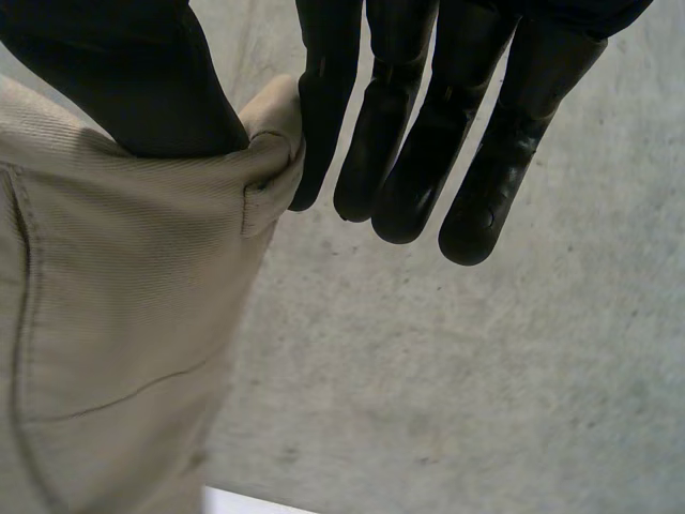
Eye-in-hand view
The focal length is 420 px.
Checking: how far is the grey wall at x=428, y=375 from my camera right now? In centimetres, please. About 64.4 cm
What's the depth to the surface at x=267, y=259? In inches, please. About 26.8 in
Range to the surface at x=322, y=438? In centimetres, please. About 64.3 cm
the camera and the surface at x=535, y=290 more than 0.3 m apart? Yes
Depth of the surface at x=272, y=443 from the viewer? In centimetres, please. About 64.7 cm
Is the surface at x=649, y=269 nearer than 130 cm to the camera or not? Yes
